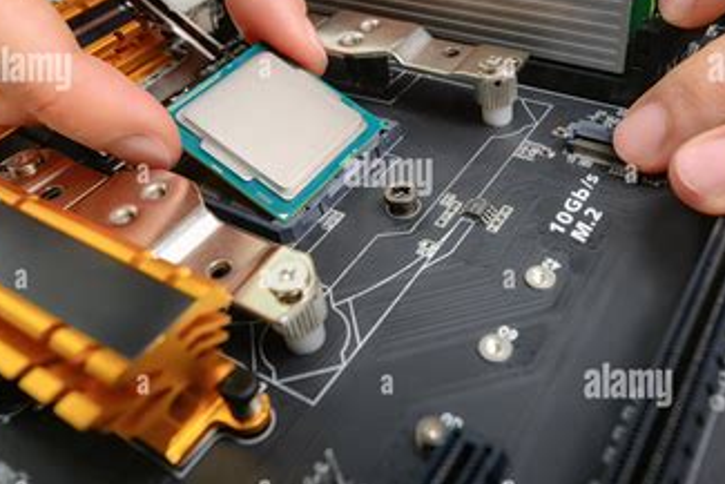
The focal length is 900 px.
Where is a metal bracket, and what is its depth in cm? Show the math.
Position in the image: (184, 239)
Edge pixels: (14, 155), (326, 315)
Size in pixels = √((326 - 14)² + (315 - 155)²) = 351 px
Physical size ≈ 6.0 cm
Distance = focal length · physical size / size in pixels = 900 · 6.0 / 351 = 15.4 cm
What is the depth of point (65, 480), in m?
0.14
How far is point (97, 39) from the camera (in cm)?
19.2
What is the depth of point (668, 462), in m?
0.12
